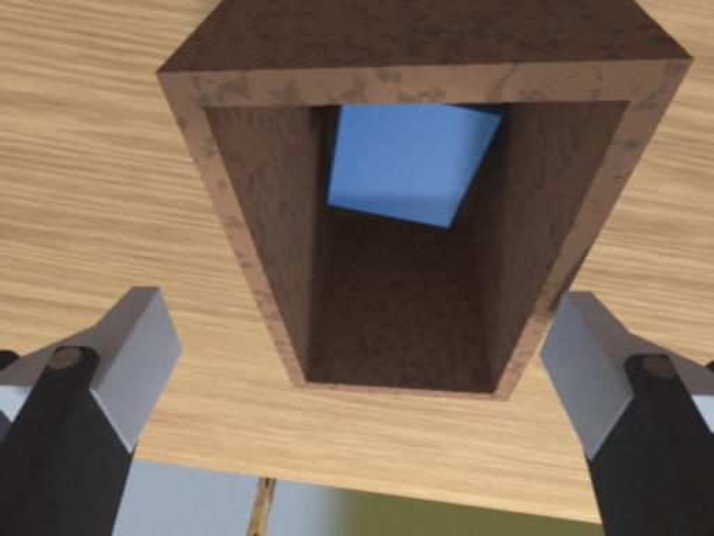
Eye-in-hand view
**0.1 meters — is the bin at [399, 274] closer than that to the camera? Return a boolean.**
false

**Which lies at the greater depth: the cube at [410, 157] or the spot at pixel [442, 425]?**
The spot at pixel [442, 425] is farther.

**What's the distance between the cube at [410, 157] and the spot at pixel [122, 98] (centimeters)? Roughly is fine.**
I'd say 12 centimeters.

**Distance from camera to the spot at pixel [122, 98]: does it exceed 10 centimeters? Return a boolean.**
true

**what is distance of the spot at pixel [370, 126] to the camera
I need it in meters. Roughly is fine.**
It's 0.11 meters away.

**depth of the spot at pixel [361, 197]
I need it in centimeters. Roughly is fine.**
13 centimeters.

